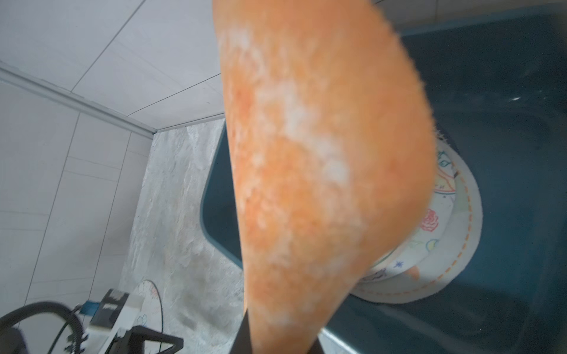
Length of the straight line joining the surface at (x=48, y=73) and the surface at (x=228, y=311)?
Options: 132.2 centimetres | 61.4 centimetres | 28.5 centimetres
61.4 centimetres
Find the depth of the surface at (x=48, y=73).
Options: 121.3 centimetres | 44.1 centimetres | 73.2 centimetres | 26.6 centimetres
44.1 centimetres
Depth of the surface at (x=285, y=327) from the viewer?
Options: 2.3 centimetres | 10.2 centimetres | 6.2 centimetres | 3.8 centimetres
6.2 centimetres
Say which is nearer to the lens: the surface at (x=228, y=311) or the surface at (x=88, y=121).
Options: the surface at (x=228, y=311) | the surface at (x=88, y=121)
the surface at (x=228, y=311)
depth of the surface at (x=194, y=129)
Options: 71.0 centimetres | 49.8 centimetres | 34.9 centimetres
49.8 centimetres
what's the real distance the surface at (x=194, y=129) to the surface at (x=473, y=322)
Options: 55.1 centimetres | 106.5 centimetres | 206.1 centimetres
55.1 centimetres
